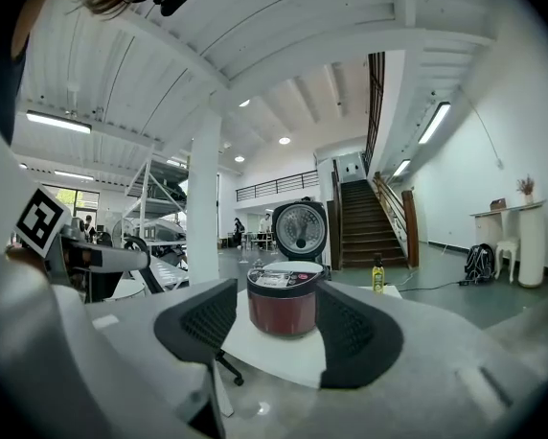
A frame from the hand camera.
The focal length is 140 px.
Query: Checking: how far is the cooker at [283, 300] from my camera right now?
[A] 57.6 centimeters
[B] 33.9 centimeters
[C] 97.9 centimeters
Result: B
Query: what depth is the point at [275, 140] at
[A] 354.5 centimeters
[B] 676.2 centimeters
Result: B
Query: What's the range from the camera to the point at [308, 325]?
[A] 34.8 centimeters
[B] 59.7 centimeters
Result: A
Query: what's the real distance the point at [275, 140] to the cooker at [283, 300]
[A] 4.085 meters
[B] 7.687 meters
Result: B
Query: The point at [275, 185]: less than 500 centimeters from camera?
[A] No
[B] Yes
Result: A
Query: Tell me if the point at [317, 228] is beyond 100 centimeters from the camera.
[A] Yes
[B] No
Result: B
